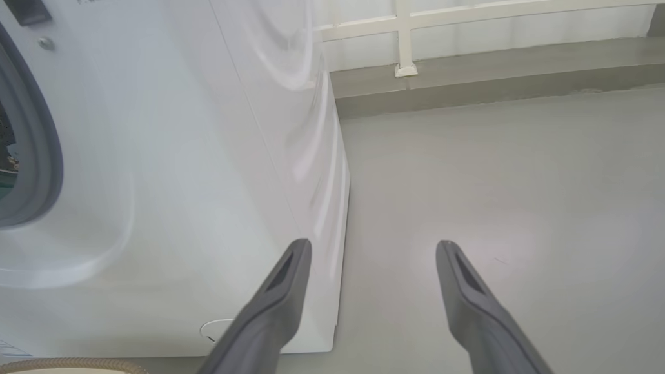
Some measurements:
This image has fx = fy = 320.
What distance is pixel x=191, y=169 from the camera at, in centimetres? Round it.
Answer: 25
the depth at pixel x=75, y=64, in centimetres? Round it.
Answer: 23
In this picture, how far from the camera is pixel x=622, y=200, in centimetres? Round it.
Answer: 56
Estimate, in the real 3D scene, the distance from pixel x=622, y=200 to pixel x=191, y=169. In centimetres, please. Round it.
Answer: 74
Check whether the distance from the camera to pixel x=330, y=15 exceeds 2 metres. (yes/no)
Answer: no
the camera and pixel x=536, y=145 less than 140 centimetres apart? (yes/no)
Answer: yes
